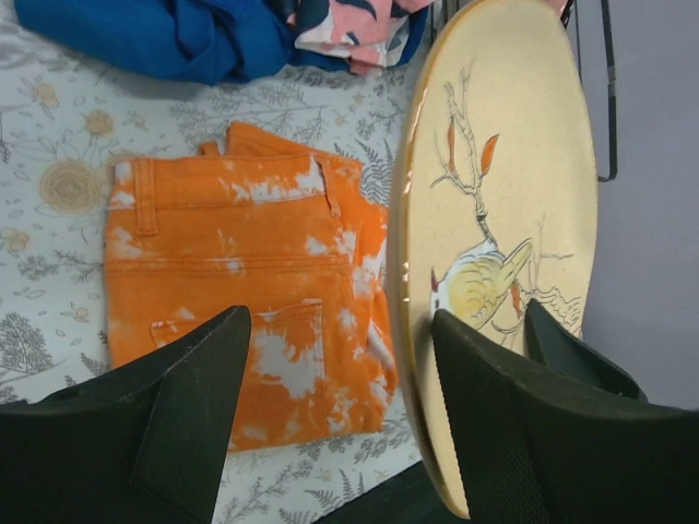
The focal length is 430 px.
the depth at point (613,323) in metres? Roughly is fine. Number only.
0.74

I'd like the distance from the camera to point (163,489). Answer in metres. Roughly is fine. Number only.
0.08

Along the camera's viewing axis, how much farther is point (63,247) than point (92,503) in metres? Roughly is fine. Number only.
0.25

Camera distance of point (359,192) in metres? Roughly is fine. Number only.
0.44

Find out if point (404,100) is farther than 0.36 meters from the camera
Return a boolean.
True

